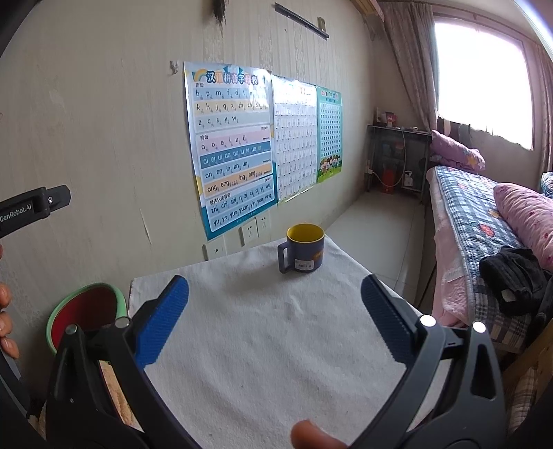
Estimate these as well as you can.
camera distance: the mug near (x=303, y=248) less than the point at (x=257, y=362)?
No
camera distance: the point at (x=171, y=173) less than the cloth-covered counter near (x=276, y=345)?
No
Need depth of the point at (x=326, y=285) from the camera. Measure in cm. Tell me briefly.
Measured from the camera, the point at (x=326, y=285) is 42.3 cm away.
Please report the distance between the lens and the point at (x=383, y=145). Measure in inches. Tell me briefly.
Along the camera's viewing axis, the point at (x=383, y=145) is 79.8 in out.
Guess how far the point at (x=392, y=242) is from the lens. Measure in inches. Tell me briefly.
Along the camera's viewing axis, the point at (x=392, y=242) is 51.2 in out.
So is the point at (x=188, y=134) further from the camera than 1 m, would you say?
No
